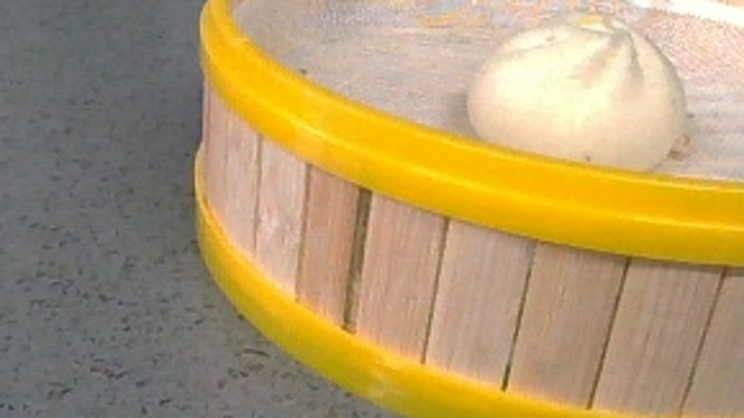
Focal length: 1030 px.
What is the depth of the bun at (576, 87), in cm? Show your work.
Physical size ~ 5.5 cm
Endpoints: (479, 72), (687, 105)
Size in pixels = sqrt((687 - 479)**2 + (105 - 72)**2) = 211 px
Distance from the camera = focal length * physical size / size in pixels = 1030 * 5.5 / 211 = 26.8 cm
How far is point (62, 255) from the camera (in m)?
0.283
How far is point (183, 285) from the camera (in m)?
0.273
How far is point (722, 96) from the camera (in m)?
0.334
